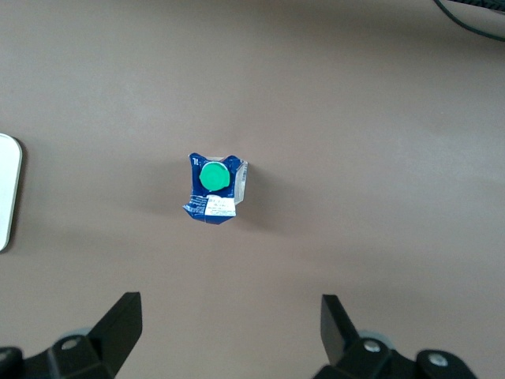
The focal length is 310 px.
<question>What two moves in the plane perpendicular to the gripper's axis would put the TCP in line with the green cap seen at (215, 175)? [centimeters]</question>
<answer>Shift 3.2 centimeters to the left and 5.5 centimeters up.</answer>
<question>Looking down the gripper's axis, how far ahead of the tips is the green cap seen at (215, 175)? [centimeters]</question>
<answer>18.7 centimeters.</answer>
